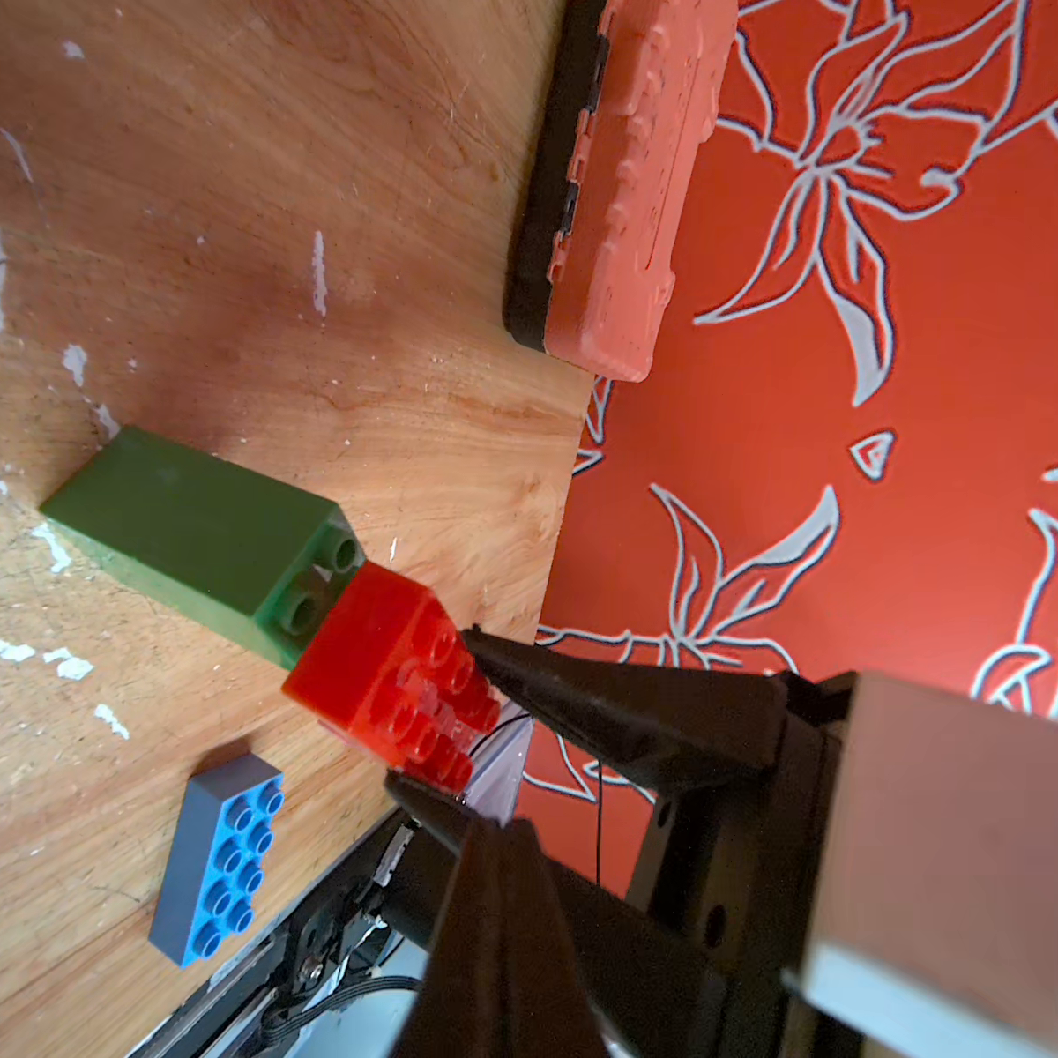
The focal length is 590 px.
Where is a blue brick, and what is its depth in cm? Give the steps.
Location: (234, 799)
Edges: (171, 849), (263, 872)
Apparent span = sqrt((263 - 171)**2 + (872 - 849)**2) = 95 px
True span ~ 3.6 cm
Distance = focal length * true span / apparent span = 590 * 3.6 / 95 = 22.4 cm
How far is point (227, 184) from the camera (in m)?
0.175
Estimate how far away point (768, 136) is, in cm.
55.0
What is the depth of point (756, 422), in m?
0.577
